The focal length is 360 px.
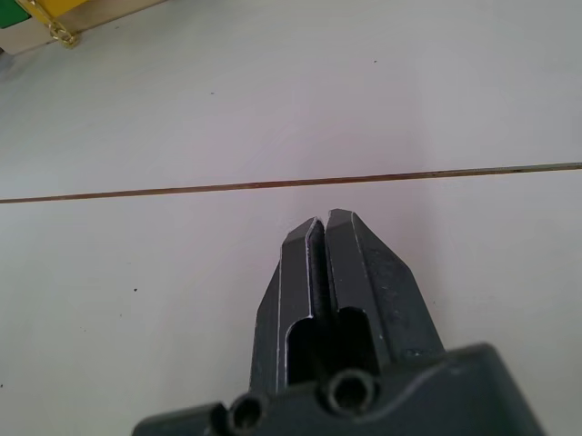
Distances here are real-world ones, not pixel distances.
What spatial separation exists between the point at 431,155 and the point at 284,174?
5.6 centimetres

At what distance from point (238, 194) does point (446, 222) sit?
80mm

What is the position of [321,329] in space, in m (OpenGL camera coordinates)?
(0.006, -0.021, -0.066)

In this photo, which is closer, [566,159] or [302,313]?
[302,313]

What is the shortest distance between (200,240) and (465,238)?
95mm

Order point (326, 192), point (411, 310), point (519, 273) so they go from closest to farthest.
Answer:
point (411, 310) < point (519, 273) < point (326, 192)

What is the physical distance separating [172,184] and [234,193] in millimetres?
36

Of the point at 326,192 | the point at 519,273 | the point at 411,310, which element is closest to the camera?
the point at 411,310

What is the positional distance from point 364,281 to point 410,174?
0.221 ft

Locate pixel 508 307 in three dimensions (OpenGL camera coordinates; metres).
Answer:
(0.056, -0.024, -0.091)

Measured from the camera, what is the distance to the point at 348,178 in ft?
0.42

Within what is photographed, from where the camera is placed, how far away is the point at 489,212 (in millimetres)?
108

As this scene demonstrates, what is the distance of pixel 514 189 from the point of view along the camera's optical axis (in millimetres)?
108

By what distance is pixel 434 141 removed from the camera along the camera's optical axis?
11.3cm

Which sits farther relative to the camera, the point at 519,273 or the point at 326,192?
the point at 326,192

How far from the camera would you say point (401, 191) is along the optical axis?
0.392 ft

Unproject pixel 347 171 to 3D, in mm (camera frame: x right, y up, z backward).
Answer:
(21, 16, -130)

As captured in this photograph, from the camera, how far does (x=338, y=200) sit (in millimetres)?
126

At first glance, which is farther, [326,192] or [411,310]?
[326,192]

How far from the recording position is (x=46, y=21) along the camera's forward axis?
0.969ft

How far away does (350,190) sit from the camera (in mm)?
126

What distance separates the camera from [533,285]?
0.09m

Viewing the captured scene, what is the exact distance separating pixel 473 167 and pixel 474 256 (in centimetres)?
3.3
